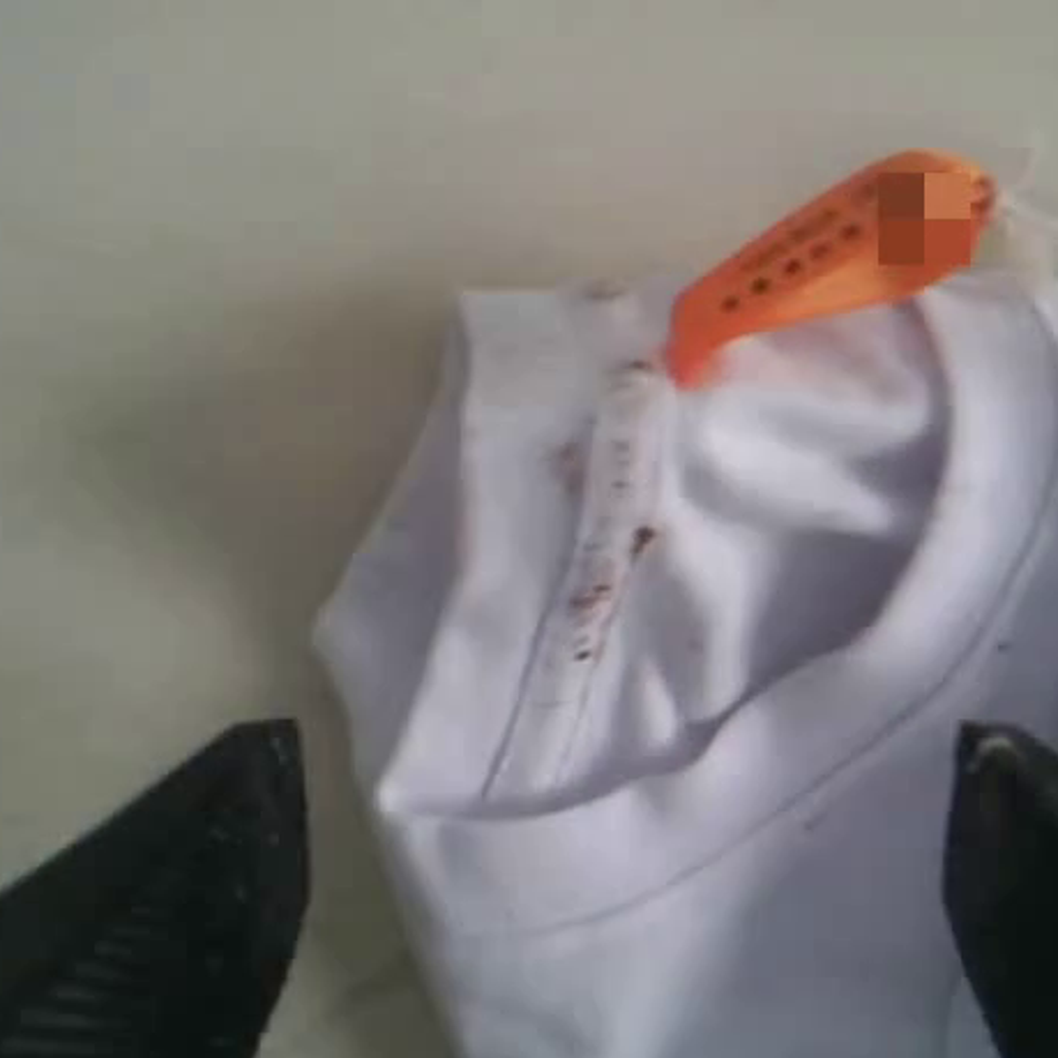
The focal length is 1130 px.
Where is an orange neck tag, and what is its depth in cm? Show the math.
Location: (837, 257)
Endpoints: (666, 342), (987, 181)
Span in the image = √((987 − 666)² + (342 − 181)²) = 359 px
Physical span ≈ 4.9 cm
Distance = focal length × physical span ÷ span in the image = 1130 × 4.9 ÷ 359 = 15.4 cm
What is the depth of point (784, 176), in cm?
20.4
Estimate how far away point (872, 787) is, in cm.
18.1
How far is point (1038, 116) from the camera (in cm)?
21.5
